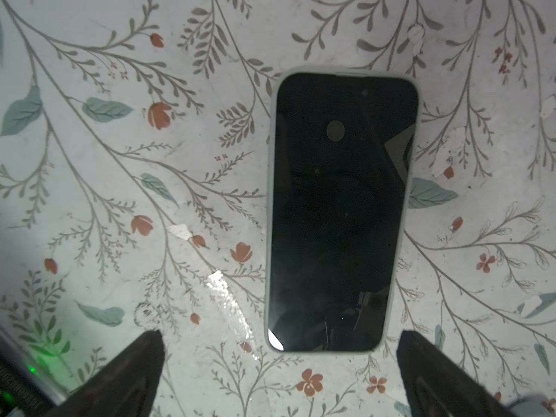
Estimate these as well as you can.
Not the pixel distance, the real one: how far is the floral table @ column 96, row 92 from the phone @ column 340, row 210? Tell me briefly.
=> approx 5.4 in
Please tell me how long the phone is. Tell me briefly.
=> around 6.1 in
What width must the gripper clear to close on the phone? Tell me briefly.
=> Looks like 3.0 in.
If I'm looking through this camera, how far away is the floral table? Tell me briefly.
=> Estimated at 5.0 in.
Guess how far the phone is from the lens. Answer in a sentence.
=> I'd estimate 5.7 in.
